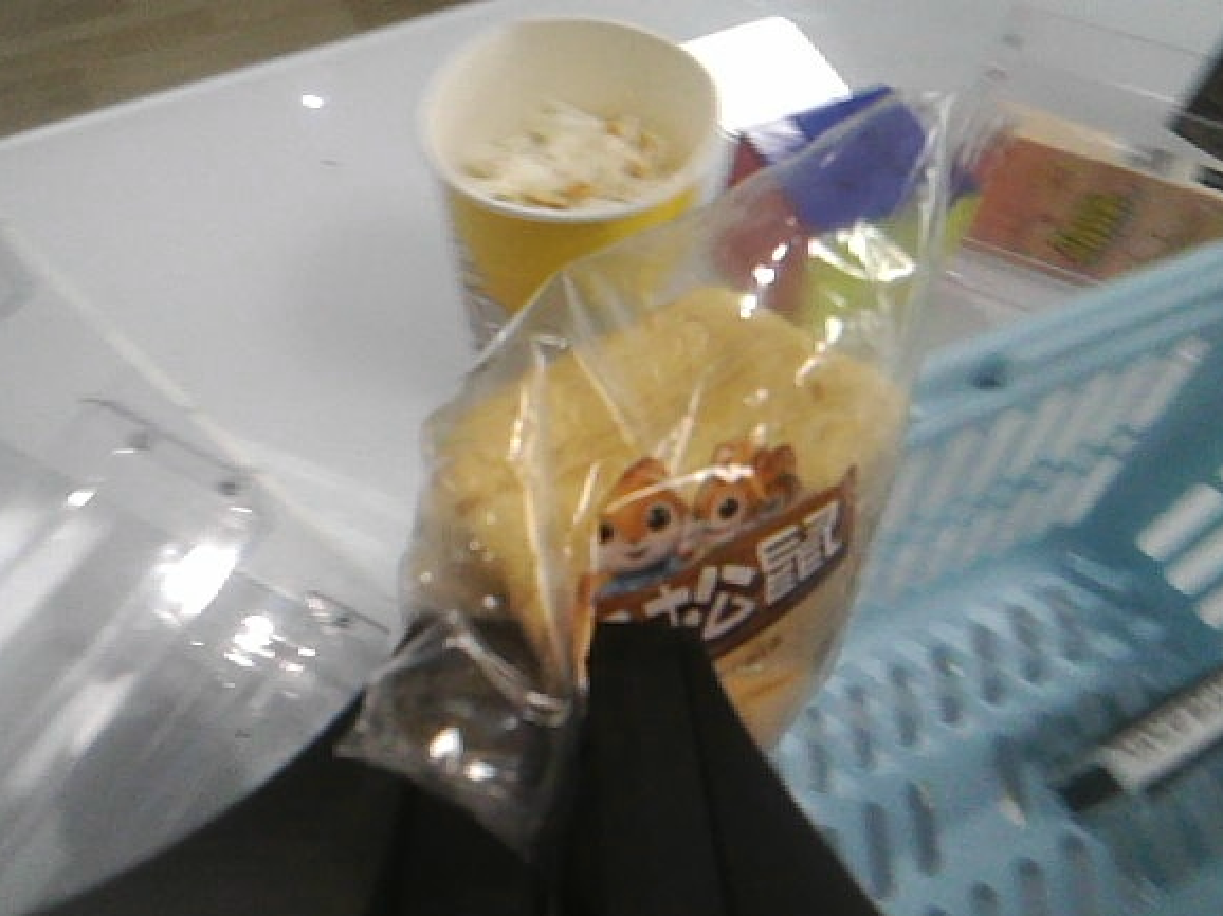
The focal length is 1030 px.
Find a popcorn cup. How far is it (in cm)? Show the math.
Pixel: (606, 68)
Endpoints: (449, 210), (689, 55)
Apparent span = sqrt((689 - 449)^2 + (210 - 55)^2) = 286 px
Actual span ≈ 11.9 cm
Depth = focal length * actual span / apparent span = 1030 * 11.9 / 286 = 42.9 cm
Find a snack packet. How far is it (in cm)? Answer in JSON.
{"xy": [667, 449], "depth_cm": 12.5}
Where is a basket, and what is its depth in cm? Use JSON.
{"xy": [1048, 591], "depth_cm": 48.3}
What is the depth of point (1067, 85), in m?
0.549
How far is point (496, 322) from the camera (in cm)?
45.8
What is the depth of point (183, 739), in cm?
46.4
